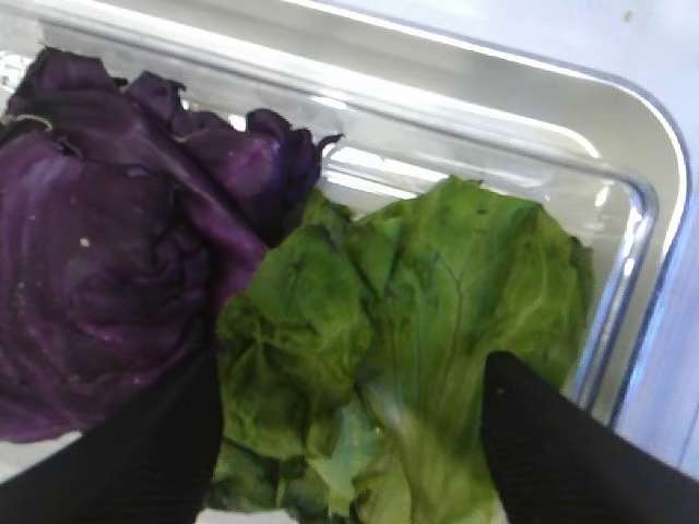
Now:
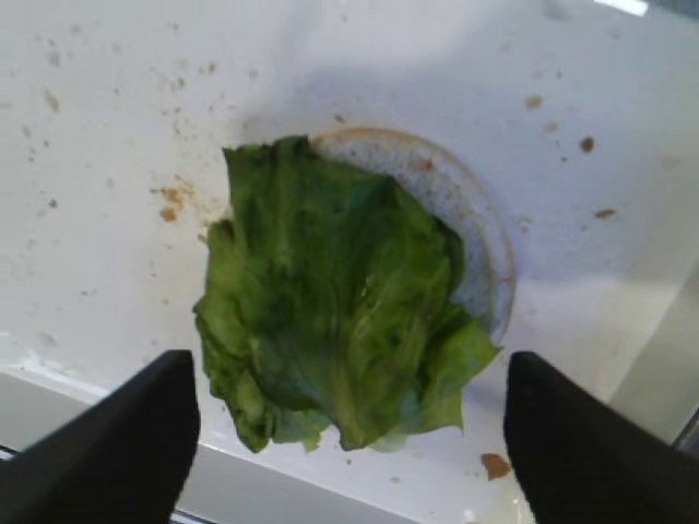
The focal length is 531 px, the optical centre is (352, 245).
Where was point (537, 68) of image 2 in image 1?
out of view
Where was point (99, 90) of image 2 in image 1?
out of view
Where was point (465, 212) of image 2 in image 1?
out of view
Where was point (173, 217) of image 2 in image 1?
out of view
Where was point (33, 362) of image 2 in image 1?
out of view
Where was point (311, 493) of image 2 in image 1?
out of view
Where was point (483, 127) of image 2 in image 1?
out of view
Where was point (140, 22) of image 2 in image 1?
out of view
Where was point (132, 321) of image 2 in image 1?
out of view
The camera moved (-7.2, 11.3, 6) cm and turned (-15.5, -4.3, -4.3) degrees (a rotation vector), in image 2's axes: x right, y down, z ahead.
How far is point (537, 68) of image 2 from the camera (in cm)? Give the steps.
Match in image 1: out of view, so can't triangulate
Estimated depth: about 14.7 cm
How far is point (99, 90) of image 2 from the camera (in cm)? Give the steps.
Match in image 1: out of view, so can't triangulate
Estimated depth: about 16.6 cm
